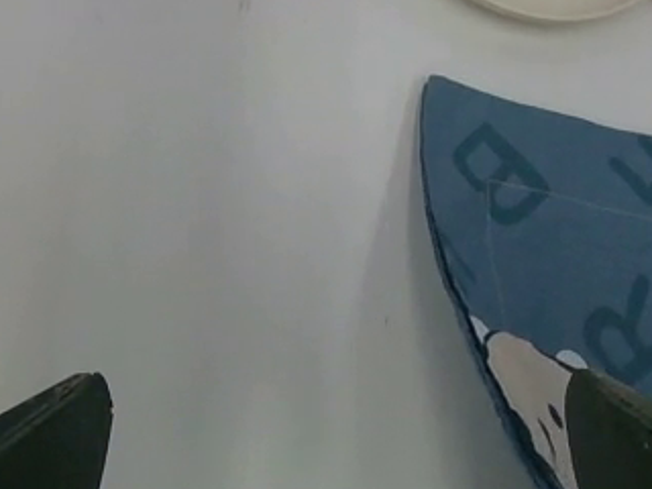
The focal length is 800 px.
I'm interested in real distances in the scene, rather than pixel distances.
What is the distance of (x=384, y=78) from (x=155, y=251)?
16.4 cm

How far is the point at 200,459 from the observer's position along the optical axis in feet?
1.27

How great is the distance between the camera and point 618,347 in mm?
441

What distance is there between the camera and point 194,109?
17.24 inches

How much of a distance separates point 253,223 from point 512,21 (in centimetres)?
20.7

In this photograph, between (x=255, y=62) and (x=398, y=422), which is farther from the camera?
(x=255, y=62)

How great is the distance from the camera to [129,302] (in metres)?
0.40

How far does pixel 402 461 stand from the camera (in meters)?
0.40

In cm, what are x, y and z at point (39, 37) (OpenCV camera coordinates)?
(-15.4, -11.1, 43.4)

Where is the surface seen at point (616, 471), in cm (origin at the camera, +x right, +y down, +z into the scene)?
(4.5, 3.5, 12.0)

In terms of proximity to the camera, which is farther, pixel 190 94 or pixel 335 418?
pixel 190 94

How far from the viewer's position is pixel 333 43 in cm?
46.4

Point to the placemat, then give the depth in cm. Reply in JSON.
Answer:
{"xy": [646, 267], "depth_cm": 45.8}

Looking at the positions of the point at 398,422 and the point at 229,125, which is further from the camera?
the point at 229,125

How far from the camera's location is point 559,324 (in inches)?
17.20

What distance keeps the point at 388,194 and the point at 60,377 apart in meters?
0.20

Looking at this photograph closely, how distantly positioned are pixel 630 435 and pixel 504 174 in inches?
13.99

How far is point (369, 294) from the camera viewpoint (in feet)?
1.39
